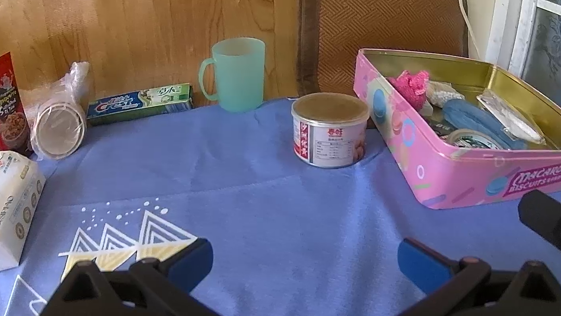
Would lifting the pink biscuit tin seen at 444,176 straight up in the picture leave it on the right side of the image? yes
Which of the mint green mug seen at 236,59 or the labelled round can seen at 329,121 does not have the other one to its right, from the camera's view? the labelled round can
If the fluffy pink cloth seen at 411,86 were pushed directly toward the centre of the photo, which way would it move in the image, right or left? left
